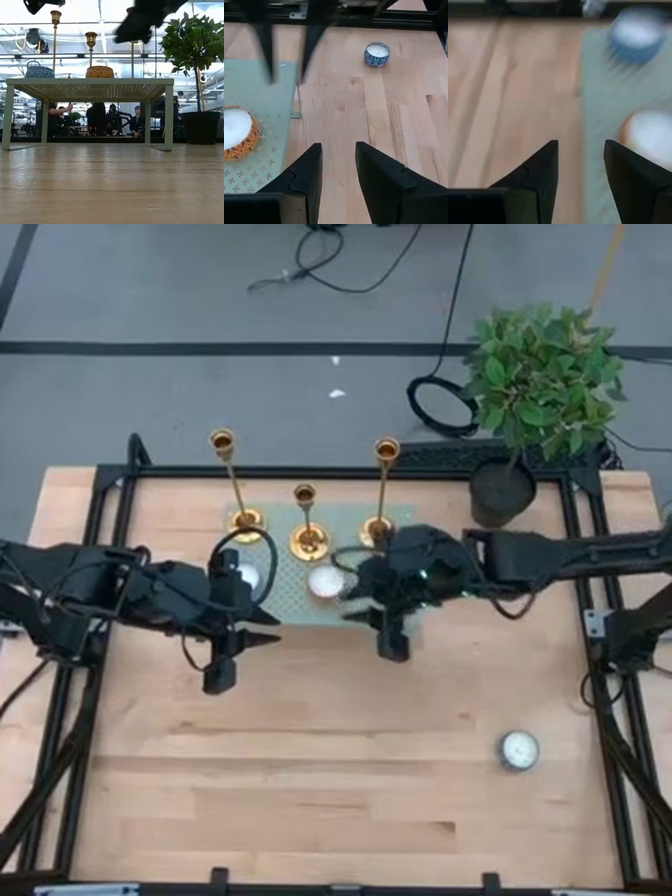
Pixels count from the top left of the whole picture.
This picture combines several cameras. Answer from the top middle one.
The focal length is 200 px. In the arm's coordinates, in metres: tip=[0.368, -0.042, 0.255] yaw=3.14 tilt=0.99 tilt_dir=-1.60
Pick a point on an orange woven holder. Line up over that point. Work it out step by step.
Orange woven holder: at (229, 132)
Spot straight below the gripper: (319, 223)
Error right in the image ≈ -0.103 m
Error up in the image ≈ 0.063 m
Image right, in the arm's axes = (cos(yaw), sin(yaw)) = (cos(3.14), sin(3.14)) = (-1.000, 0.002)
Image up, in the arm's axes = (-sin(yaw), cos(yaw)) = (-0.002, -1.000)
Move = error right · image right + error up · image up = -0.103 · (-1.000, 0.002) + 0.063 · (-0.002, -1.000) = (0.103, -0.063) m
New position = tip + move = (0.368, -0.042) + (0.103, -0.063) = (0.471, -0.105) m
Distance to move = √(0.103² + (-0.063)²) = 0.121 m
Already lined up (within 0.02 m)? 0.121 ≥ 0.02, so no
